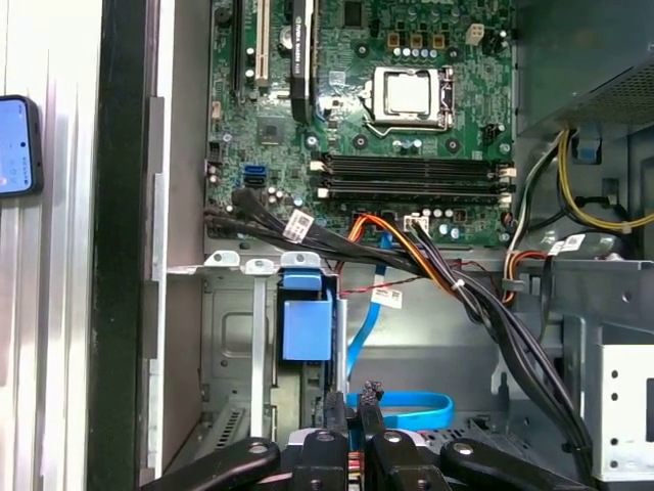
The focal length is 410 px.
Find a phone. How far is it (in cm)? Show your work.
Position in the image: (15, 142)
Opposite edges: (21, 95), (21, 195)
Size in the image = 195 - 95 = 100 px
Physical size: about 7.9 cm
Distance = focal length * physical size / size in the image = 410 * 7.9 / 100 = 32.4 cm
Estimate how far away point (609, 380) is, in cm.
17.9
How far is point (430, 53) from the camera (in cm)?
31.9
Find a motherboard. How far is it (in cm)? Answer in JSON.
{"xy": [389, 122], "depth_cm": 32.0}
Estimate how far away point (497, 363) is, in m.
0.281
